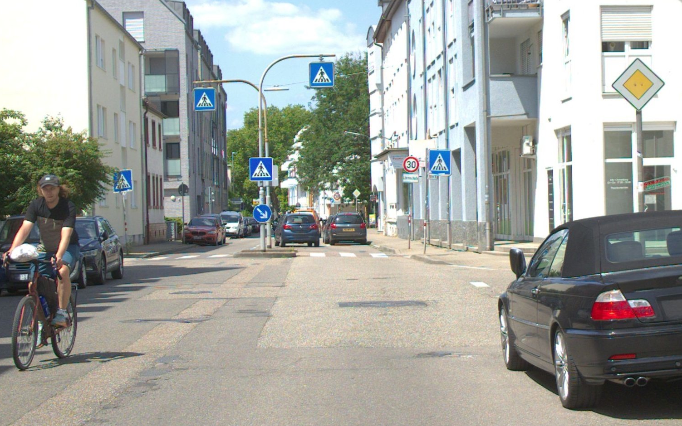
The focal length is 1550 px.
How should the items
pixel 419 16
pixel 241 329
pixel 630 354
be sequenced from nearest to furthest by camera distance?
pixel 630 354, pixel 241 329, pixel 419 16

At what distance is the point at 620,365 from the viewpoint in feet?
34.0

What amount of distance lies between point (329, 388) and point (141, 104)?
59.3 meters

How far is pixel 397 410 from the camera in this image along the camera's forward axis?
1152 centimetres

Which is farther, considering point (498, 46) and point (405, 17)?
point (405, 17)

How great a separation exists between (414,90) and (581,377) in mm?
64842

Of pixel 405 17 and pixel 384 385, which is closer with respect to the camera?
pixel 384 385

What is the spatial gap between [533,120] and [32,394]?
36158mm

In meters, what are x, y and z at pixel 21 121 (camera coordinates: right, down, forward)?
(-11.06, -3.15, 53.73)

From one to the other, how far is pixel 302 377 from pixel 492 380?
1653 millimetres

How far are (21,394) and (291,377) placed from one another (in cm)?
239

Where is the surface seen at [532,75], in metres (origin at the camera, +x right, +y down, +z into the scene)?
(5.63, -4.01, 45.70)

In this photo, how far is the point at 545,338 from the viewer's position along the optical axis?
40.5ft

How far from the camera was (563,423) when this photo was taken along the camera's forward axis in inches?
423

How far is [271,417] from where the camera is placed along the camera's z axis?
11.0m

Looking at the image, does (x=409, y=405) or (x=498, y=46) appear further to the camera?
(x=498, y=46)

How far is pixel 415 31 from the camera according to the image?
74.4 meters

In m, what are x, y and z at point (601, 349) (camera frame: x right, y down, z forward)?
(1.77, 0.92, 10.55)

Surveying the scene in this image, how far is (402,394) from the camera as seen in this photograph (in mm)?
12449

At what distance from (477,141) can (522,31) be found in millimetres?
3924

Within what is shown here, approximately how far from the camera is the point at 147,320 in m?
20.3

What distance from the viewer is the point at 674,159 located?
40049mm

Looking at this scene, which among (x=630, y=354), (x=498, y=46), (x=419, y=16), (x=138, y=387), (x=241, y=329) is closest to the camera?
(x=630, y=354)
